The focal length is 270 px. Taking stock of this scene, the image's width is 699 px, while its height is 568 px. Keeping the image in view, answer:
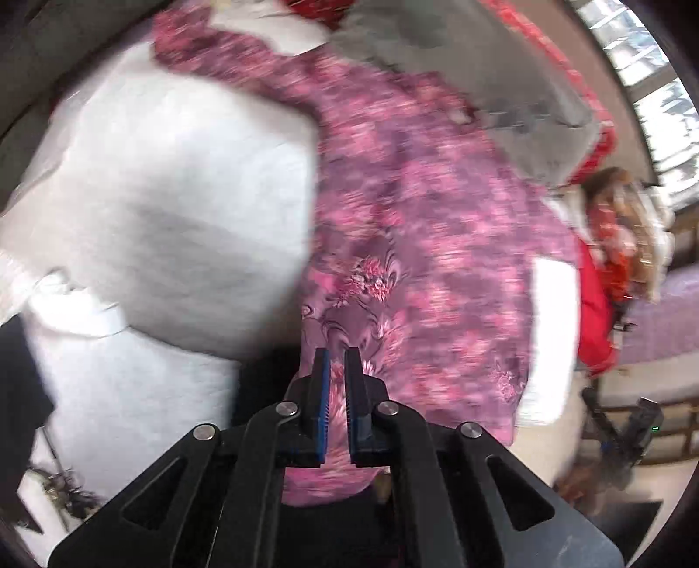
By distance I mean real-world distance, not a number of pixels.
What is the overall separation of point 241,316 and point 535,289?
0.46 m

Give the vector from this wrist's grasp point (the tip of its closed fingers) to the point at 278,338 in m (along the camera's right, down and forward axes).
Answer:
(-0.054, 0.011, 0.094)

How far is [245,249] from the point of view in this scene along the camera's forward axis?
0.20 m

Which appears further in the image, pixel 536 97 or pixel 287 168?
pixel 536 97

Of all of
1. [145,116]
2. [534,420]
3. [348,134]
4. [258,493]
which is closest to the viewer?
[258,493]

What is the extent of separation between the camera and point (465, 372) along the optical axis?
267 mm

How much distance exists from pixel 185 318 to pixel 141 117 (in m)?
0.20

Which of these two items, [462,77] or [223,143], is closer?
[223,143]

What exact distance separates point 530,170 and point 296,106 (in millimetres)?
527

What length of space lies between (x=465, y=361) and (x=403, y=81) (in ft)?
1.32

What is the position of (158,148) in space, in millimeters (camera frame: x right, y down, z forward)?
(-157, -117, 169)

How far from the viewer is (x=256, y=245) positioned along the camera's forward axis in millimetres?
204

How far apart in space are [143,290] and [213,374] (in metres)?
0.09

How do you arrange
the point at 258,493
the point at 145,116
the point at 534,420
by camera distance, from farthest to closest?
the point at 534,420, the point at 145,116, the point at 258,493

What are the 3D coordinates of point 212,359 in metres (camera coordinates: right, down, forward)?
(-0.112, 0.064, 0.208)

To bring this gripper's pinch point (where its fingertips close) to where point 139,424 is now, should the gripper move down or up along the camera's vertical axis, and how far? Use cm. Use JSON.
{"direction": "down", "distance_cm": 8.4}

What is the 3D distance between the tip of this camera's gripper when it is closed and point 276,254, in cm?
11.2

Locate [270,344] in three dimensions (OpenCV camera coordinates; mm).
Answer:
(-61, 51, 223)

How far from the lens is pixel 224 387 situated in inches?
8.15

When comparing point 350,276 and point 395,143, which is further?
point 395,143

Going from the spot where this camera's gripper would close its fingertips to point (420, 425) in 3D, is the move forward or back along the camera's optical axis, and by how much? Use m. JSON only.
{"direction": "back", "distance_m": 0.063}

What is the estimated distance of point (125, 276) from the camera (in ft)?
0.56

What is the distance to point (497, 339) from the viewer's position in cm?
29.3

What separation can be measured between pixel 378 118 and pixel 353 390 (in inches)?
12.38

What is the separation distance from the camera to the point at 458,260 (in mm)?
287

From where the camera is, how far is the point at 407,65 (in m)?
0.32

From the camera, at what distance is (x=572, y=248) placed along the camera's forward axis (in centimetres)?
48.5
